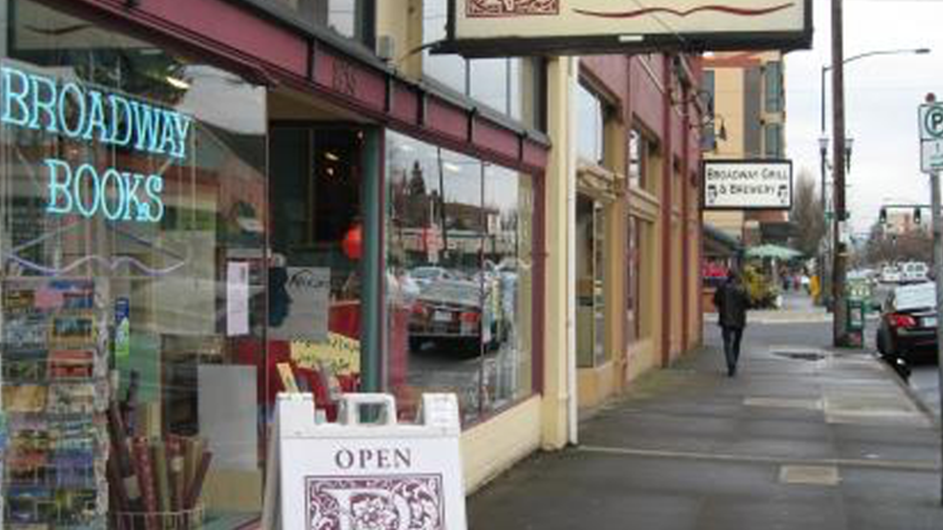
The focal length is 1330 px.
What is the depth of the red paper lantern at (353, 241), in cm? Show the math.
Edges: (352, 223), (352, 260)
Actual size ≈ 23.2 cm
Apparent size = 260 - 223 = 37 px
Distance from the camera = focal length · actual size / apparent size = 1330 · 23.2 / 37 = 833.9 cm
